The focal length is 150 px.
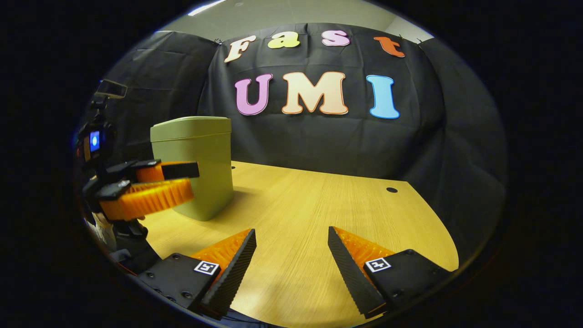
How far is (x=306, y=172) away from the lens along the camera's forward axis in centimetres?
74.7

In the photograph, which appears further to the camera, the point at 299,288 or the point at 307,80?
the point at 307,80

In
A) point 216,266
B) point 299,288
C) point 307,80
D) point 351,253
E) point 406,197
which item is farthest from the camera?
point 307,80

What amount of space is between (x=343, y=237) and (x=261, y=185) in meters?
0.48

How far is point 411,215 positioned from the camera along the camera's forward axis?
1.134 ft

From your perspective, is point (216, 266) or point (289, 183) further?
point (289, 183)

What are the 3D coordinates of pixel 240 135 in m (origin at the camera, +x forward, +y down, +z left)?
(0.893, -0.313, 0.318)

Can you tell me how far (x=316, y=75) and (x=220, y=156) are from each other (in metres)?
0.70

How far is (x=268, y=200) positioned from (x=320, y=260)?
27.7cm

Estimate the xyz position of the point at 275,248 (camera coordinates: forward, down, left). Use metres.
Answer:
(0.266, 0.157, 0.028)

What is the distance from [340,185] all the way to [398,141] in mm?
420

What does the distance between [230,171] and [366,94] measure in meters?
0.73

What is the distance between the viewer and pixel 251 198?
0.47 meters

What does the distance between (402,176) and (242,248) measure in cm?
83.8

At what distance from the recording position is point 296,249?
0.27 metres

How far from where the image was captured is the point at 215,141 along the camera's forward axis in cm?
31.8

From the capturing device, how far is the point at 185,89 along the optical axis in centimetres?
65.5

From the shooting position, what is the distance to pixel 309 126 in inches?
28.79

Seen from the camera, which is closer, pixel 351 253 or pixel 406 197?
pixel 351 253

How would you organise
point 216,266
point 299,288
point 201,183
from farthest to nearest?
1. point 201,183
2. point 299,288
3. point 216,266

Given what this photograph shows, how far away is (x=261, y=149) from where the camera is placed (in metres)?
0.87

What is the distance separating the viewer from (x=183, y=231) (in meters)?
0.27

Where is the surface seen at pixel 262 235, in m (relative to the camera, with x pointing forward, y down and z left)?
(0.303, 0.141, 0.059)
